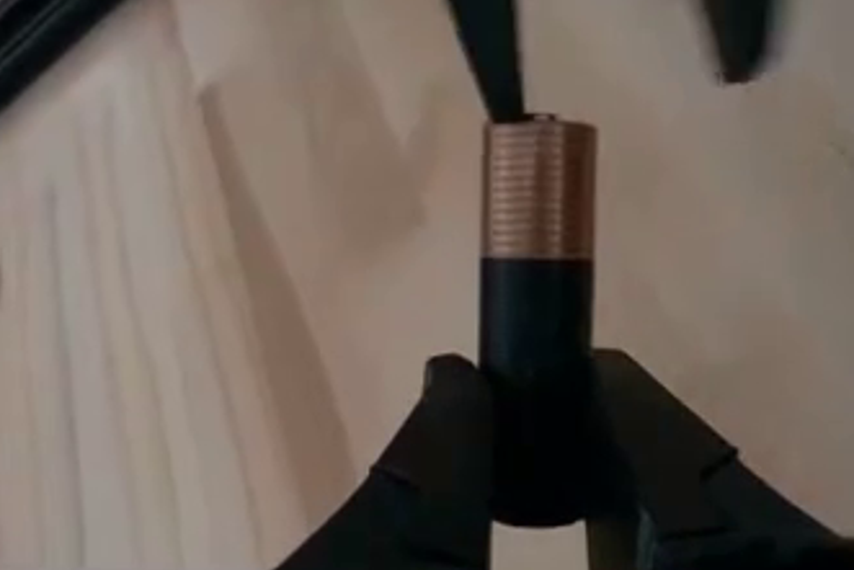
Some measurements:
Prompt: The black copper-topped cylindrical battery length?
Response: 1.9 in

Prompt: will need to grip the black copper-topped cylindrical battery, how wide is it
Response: 0.5 in

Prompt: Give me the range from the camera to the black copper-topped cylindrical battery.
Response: 4.0 in

